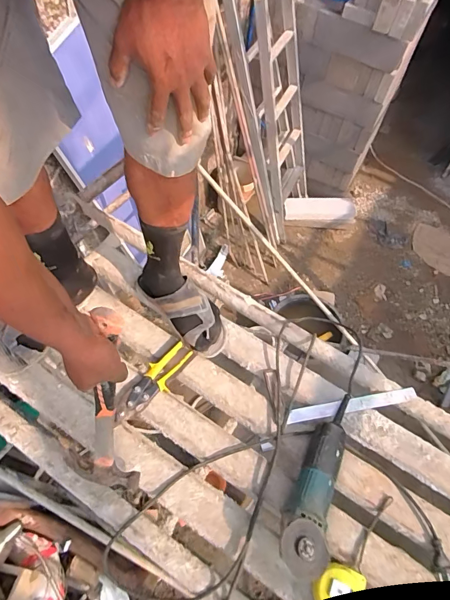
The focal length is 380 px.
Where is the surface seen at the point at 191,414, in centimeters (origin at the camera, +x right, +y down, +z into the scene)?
(-6.5, 22.5, 74.7)

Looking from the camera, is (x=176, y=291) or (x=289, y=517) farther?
(x=176, y=291)

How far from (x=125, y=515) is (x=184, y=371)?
0.904 ft

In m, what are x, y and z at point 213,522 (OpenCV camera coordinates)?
(-0.021, 0.384, 0.658)

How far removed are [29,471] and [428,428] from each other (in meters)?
1.650

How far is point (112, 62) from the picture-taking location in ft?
1.440

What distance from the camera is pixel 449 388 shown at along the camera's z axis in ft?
8.076

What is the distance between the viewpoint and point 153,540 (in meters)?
0.631

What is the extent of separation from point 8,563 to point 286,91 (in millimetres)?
2918

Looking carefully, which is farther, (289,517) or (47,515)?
(47,515)

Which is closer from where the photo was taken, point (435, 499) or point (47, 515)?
point (435, 499)

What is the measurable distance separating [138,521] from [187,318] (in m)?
0.384

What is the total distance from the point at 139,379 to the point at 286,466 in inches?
12.87

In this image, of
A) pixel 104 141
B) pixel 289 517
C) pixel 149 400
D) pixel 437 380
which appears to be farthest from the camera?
pixel 437 380

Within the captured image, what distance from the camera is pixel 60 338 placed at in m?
0.416

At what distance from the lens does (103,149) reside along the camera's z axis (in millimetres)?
1546

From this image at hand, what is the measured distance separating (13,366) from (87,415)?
18.0 centimetres

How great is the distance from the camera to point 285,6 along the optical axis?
7.376ft

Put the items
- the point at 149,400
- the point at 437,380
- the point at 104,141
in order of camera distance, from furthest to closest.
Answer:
the point at 437,380, the point at 104,141, the point at 149,400

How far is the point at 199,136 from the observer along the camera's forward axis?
0.535 meters

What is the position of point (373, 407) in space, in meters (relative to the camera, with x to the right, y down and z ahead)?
(0.304, 0.219, 0.781)

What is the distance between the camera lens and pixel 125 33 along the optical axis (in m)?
0.407

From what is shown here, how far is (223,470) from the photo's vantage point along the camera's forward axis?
0.698m
